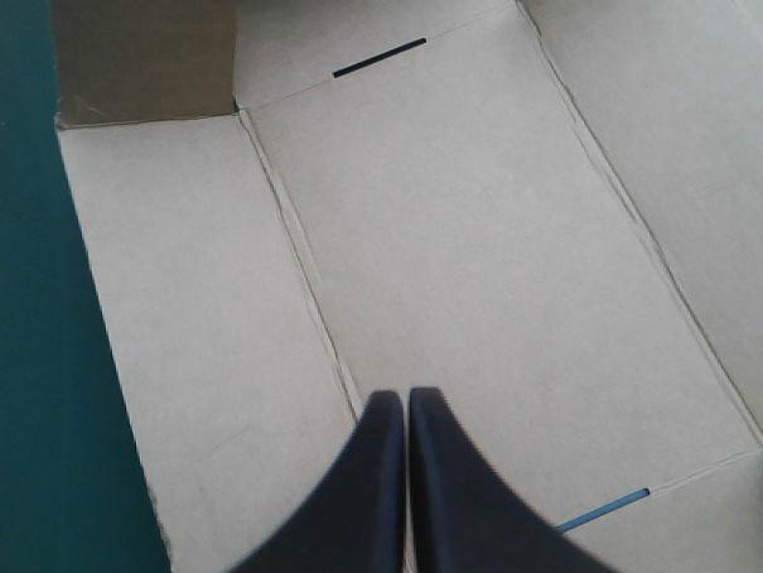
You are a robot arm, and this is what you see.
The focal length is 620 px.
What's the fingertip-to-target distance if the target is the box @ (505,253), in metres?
around 0.228 metres
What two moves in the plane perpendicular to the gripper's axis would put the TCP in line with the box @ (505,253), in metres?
right by 0.058 metres / down by 0.038 metres
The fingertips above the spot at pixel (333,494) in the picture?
yes
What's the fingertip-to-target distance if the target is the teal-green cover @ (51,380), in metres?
around 0.293 metres
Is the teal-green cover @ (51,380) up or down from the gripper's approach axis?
down
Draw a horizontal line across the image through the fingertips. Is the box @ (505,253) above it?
yes
